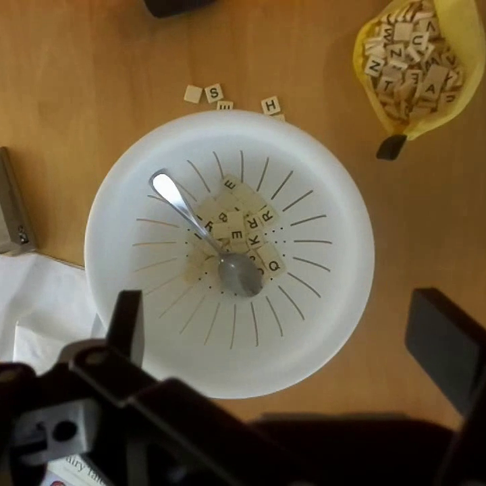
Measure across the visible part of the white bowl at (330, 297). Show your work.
Real size ≈ 26.8 cm
Edge pixels: (92, 204), (367, 302)
Apparent size = √((367 − 92)² + (302 − 204)²) = 292 px
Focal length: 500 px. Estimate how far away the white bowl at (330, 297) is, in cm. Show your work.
Distance from the camera = focal length × real size / apparent size = 500 × 26.8 / 292 = 45.9 cm
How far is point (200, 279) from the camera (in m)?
0.604
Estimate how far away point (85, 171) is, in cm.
63.5
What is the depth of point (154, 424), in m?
0.087
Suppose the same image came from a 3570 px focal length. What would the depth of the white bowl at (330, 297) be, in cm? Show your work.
Distance from the camera = focal length × real size / apparent size = 3570 × 26.8 / 292 = 327.7 cm
